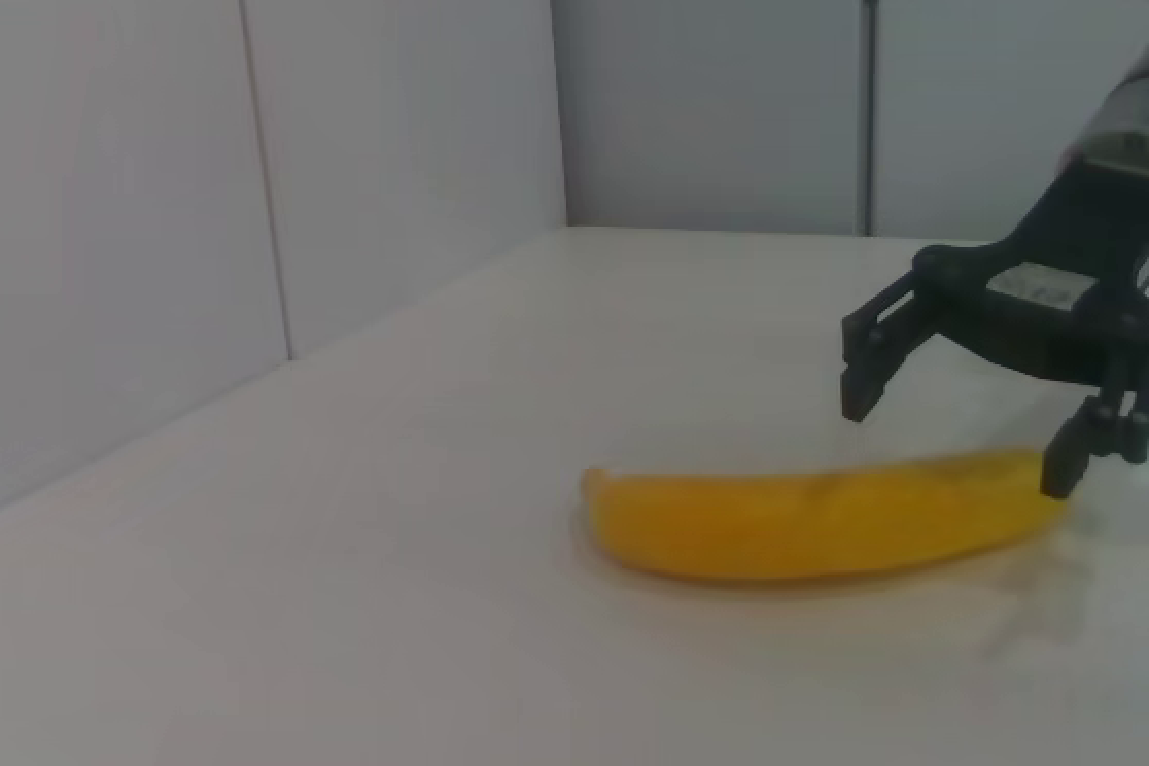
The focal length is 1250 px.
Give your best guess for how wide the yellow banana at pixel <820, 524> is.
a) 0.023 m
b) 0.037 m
b
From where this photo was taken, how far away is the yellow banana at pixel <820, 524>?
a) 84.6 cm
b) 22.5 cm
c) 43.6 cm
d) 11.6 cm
c
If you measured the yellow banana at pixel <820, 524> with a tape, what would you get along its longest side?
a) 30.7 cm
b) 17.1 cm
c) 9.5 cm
b
